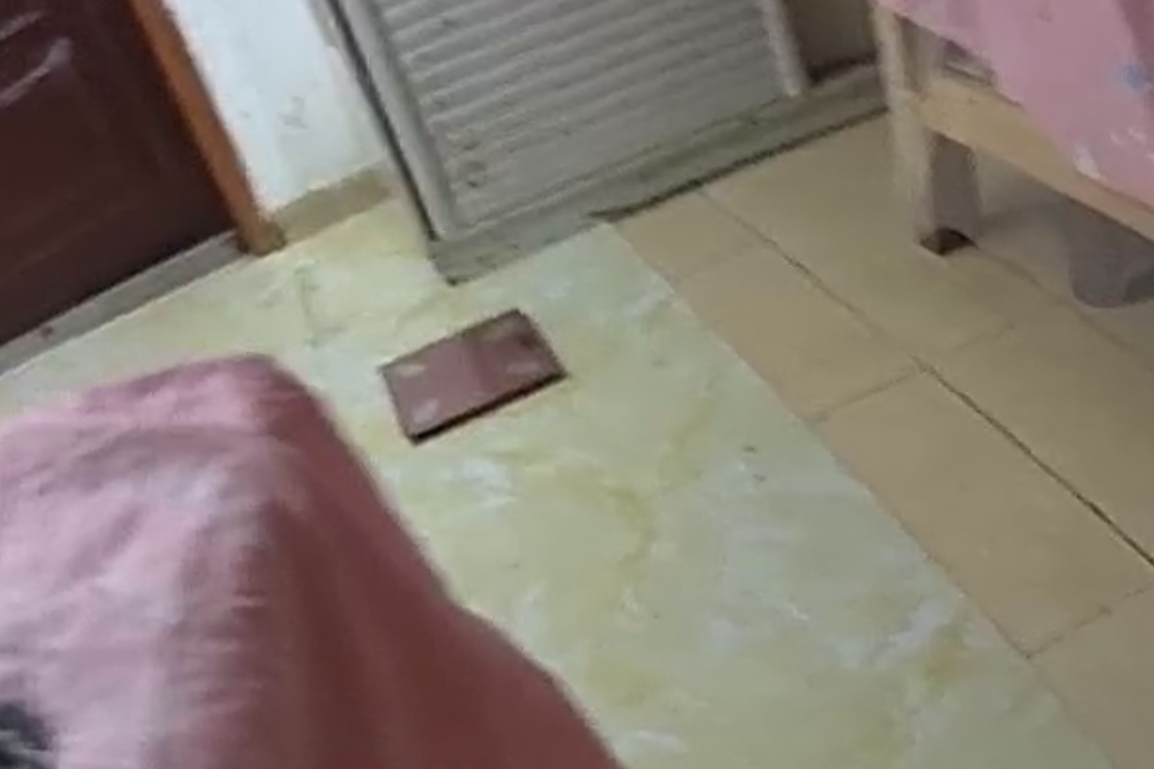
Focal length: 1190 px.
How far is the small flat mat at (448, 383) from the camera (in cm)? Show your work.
Actual size ~ 26.9 cm
Opposite edges: (393, 409), (546, 339)
Size in pixels = sqrt((546 - 393)**2 + (409 - 339)**2) = 168 px
Distance = focal length * actual size / size in pixels = 1190 * 26.9 / 168 = 190.5 cm
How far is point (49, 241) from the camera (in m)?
2.571
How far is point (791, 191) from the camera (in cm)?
201.9
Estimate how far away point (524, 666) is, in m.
0.389
